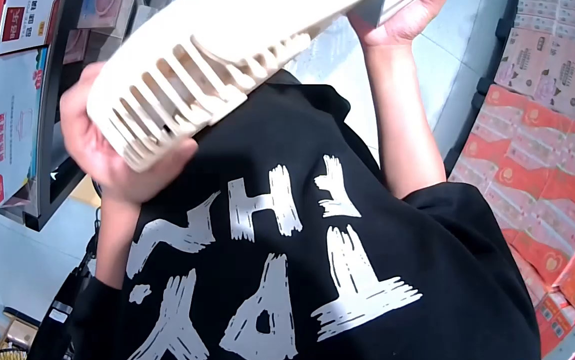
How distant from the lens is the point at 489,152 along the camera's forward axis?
129.9 cm

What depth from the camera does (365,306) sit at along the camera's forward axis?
0.598ft

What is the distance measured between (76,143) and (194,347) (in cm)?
16.0

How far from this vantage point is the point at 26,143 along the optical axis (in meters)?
0.34

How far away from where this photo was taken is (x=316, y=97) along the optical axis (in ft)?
1.61

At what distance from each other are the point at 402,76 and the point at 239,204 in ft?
0.71

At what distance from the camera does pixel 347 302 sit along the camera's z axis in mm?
187

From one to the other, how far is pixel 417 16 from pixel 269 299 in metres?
0.29

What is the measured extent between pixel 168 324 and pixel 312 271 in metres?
0.11

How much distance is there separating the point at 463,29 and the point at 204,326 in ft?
6.01

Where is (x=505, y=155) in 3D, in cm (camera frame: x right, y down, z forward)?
(104.3, -8.9, 118.9)

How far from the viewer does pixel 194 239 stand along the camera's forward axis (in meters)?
0.25

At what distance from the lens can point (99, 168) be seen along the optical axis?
0.649 feet

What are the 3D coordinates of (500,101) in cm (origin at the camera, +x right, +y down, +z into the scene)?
(110.6, -35.8, 126.4)

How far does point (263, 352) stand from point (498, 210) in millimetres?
1363

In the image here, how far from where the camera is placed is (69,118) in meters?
0.16

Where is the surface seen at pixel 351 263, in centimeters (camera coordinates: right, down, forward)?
(4.6, 5.9, 21.0)

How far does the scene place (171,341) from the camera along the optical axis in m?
0.18
